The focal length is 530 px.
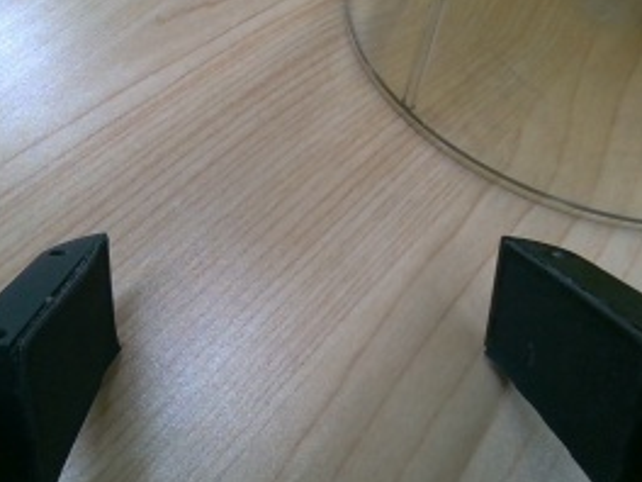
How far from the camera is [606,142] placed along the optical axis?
136 millimetres

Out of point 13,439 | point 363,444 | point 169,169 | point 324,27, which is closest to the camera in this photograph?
point 13,439

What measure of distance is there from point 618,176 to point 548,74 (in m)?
0.03

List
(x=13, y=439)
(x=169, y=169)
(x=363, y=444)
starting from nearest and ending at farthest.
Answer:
1. (x=13, y=439)
2. (x=363, y=444)
3. (x=169, y=169)

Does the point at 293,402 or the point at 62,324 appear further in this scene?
the point at 293,402

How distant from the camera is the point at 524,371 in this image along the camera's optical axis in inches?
3.44

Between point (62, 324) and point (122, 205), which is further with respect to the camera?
point (122, 205)

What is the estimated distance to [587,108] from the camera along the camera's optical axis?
0.462 feet

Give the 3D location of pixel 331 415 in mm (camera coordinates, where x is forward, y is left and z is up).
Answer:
(97, -2, -32)

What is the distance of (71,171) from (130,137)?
1.6cm

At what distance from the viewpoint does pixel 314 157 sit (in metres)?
0.12

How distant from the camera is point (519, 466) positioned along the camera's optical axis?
0.319 feet

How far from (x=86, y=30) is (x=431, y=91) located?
95 mm

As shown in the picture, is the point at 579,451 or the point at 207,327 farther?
the point at 207,327

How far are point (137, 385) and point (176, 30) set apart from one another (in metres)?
0.10

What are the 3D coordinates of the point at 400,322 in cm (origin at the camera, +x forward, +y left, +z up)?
(10.8, -1.5, -1.6)

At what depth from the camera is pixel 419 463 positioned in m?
0.10

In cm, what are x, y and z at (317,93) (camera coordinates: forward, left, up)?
(13.5, 0.1, 3.8)

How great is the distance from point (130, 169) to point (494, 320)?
8.4 cm

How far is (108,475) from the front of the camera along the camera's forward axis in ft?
0.29

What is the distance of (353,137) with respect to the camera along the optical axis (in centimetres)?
12.9

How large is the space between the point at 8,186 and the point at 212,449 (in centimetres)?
7.5

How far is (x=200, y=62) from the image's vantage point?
0.447ft
